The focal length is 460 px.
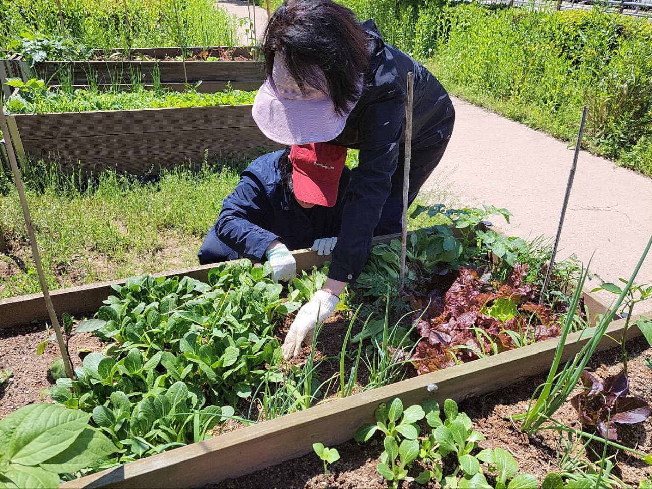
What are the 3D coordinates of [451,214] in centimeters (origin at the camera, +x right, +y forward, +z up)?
(56, 206, 13)

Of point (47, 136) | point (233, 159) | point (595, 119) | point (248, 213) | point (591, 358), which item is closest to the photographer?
point (591, 358)

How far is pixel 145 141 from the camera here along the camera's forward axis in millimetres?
3672

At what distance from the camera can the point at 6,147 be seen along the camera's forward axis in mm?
905

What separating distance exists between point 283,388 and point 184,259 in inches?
63.9

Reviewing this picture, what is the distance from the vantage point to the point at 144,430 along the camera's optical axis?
48.4 inches

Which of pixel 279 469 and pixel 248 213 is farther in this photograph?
pixel 248 213

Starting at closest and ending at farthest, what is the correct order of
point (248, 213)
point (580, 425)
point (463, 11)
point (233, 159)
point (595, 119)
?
point (580, 425) → point (248, 213) → point (233, 159) → point (595, 119) → point (463, 11)

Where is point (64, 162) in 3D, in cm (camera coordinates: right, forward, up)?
(-198, 351, 62)

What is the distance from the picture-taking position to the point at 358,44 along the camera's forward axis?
158 centimetres

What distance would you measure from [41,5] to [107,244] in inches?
218

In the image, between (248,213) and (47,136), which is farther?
(47,136)

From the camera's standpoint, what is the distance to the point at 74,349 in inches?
64.1

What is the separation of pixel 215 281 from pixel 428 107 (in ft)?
4.24

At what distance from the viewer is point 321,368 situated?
5.41 ft

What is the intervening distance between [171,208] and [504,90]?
198 inches

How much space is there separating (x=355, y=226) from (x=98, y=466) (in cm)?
104

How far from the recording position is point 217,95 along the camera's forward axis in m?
4.14

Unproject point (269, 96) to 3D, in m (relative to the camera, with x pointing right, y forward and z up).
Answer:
(-0.20, 1.66, 0.53)

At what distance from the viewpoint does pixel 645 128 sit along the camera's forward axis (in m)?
4.62

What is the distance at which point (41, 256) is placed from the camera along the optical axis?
265cm

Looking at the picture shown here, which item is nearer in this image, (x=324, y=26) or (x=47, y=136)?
(x=324, y=26)

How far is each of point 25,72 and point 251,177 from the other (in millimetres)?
3468
